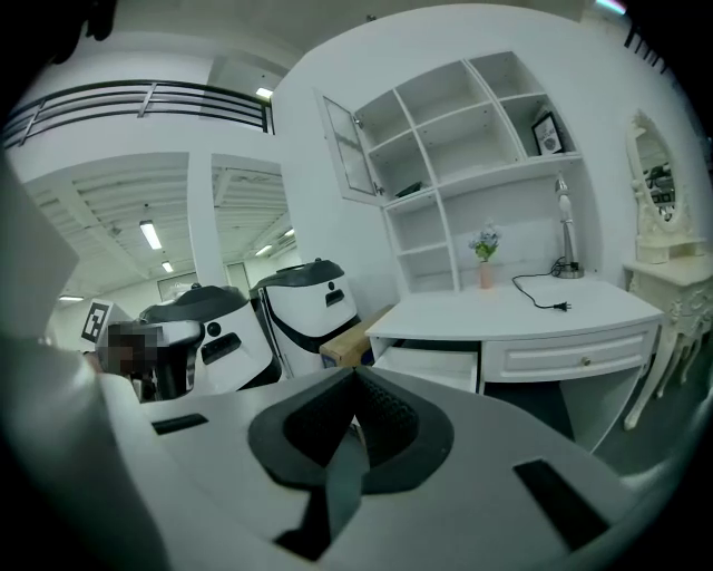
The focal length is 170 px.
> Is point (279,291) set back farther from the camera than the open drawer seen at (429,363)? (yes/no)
Yes.
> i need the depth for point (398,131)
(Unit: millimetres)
794
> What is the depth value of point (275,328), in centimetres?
93.5
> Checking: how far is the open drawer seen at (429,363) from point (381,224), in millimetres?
887
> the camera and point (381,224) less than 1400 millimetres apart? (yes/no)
Yes.
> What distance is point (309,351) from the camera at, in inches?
33.9
